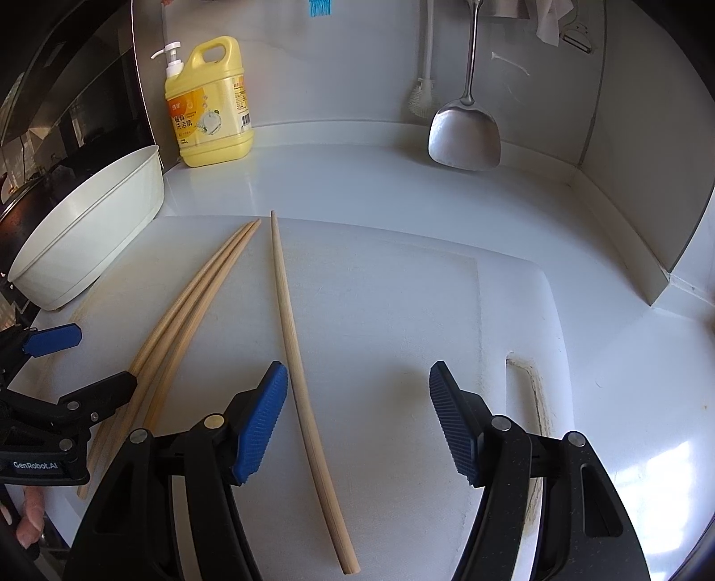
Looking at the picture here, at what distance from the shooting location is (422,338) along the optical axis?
141 mm

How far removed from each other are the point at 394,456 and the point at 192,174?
467 millimetres

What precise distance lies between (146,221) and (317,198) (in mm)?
207

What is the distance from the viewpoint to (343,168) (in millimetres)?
308

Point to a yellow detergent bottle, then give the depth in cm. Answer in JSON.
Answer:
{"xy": [210, 112], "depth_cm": 29.4}

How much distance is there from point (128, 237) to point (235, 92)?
0.26 metres

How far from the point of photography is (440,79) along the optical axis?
280mm

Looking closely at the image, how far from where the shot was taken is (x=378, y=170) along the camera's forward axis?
30.2 cm

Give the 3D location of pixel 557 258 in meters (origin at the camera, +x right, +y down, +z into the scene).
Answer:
(0.182, -0.043, 0.202)

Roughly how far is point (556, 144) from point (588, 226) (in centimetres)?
16.7

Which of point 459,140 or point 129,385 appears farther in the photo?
point 459,140

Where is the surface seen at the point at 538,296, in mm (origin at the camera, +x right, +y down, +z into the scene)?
(124, -6, 161)

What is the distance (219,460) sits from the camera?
0.06 meters

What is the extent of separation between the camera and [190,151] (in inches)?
13.53

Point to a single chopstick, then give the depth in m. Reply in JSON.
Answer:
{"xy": [300, 367], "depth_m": 0.130}

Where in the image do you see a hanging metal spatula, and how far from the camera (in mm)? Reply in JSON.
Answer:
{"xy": [465, 139], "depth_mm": 278}

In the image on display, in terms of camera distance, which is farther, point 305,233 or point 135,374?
point 305,233

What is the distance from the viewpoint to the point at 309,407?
11.8cm

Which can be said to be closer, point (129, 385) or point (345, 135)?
point (129, 385)

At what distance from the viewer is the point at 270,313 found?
153 mm
